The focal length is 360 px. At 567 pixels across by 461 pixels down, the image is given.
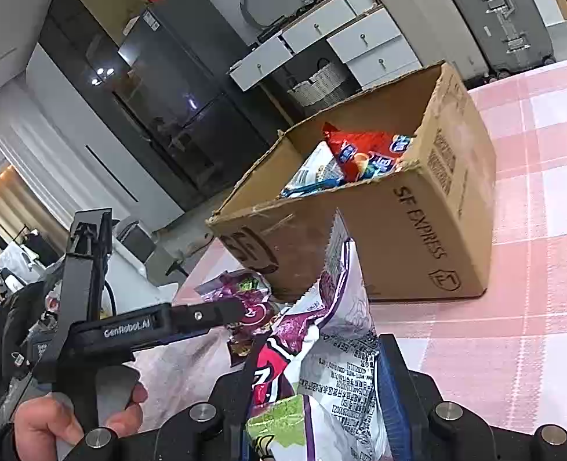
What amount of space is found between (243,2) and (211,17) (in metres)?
0.296

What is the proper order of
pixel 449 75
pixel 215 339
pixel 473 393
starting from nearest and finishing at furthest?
pixel 473 393 < pixel 449 75 < pixel 215 339

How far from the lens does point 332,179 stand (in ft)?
0.992

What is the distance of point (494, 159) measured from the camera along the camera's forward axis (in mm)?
293

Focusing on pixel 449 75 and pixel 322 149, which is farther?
pixel 322 149

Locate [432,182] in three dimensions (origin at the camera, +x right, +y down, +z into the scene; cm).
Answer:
(7.8, -2.7, 17.7)

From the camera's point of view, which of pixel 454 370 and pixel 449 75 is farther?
pixel 449 75

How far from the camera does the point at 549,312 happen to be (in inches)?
6.62

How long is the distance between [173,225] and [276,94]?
81.08 inches

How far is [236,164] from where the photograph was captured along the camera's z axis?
3.056 m

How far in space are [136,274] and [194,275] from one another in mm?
495

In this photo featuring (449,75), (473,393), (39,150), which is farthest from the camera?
(39,150)

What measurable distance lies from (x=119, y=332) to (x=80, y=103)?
3.957 metres

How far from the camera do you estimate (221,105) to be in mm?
2664

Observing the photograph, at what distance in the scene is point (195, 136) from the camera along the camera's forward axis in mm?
3024

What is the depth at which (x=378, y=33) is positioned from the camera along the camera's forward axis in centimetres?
184.3

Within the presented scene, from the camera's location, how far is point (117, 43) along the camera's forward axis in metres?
2.532

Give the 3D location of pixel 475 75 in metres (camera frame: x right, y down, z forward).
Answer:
(1.089, -0.935, 1.723)

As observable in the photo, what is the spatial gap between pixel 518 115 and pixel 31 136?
451.3 cm

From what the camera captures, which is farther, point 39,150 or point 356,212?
point 39,150

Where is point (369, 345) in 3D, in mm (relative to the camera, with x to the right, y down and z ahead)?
(27, 37, 107)

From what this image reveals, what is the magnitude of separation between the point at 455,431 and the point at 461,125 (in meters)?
0.238

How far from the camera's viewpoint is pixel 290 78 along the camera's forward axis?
2.443 m
